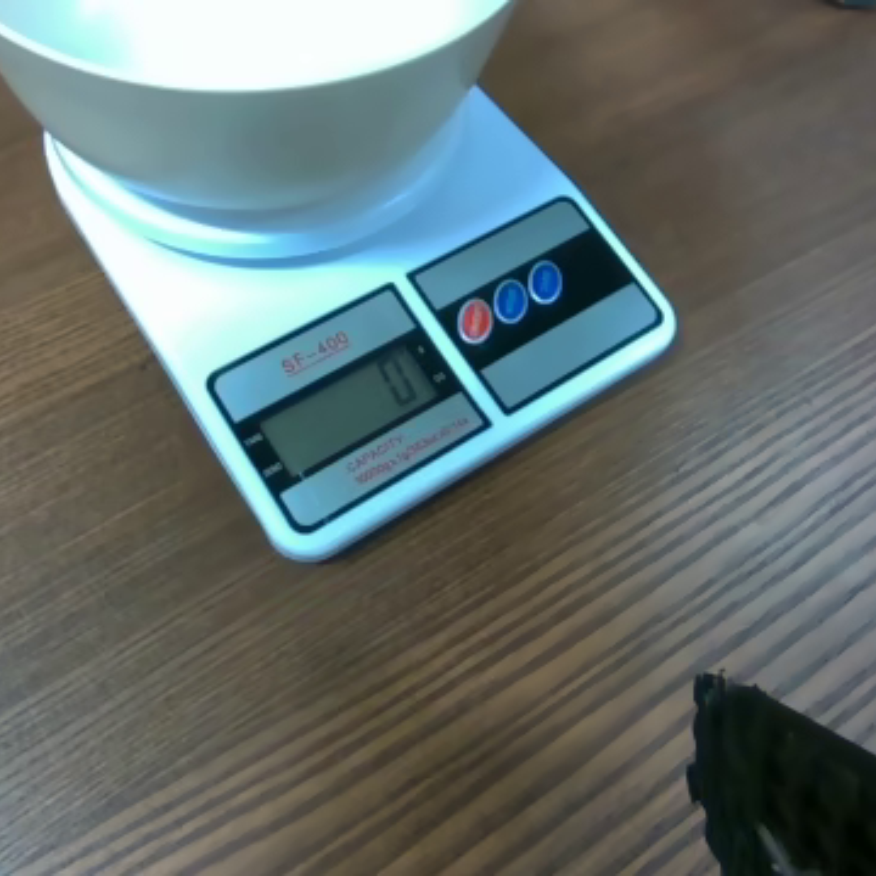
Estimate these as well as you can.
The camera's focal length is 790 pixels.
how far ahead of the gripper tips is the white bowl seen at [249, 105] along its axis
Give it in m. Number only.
0.119
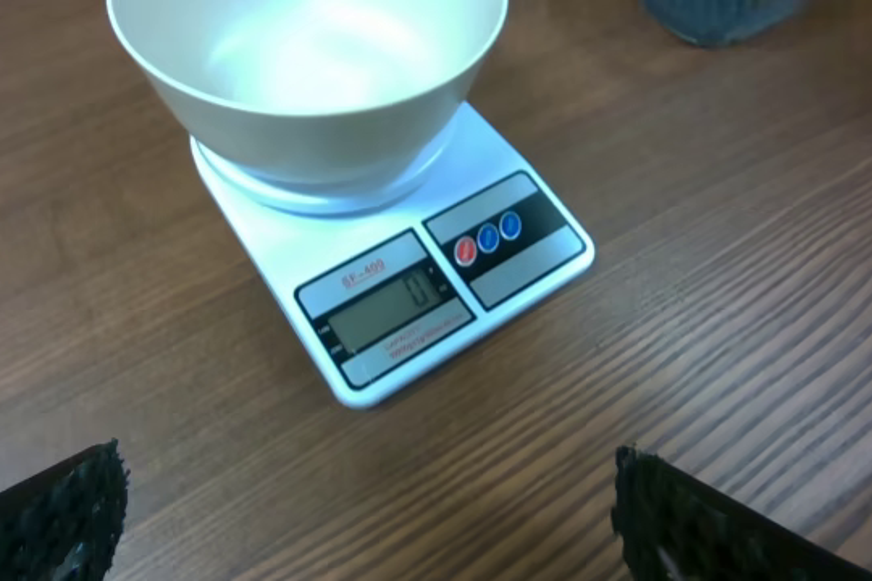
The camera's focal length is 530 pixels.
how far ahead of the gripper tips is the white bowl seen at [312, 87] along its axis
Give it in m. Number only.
0.228
